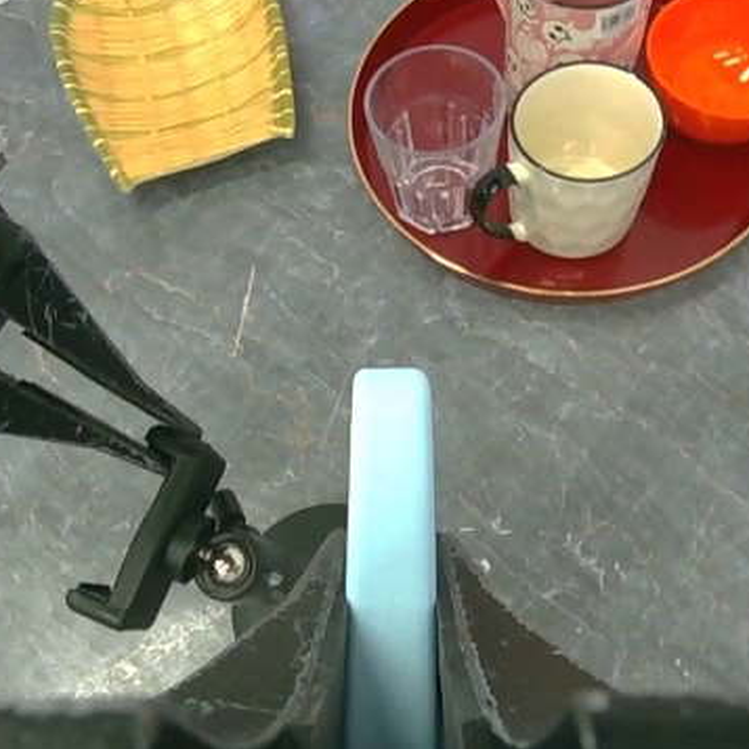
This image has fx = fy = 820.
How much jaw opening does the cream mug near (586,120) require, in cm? Around 9.0 cm
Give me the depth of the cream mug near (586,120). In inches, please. Around 19.4 in
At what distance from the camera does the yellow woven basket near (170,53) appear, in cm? Around 62.2 cm
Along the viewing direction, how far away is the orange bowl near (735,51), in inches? Around 21.4 in
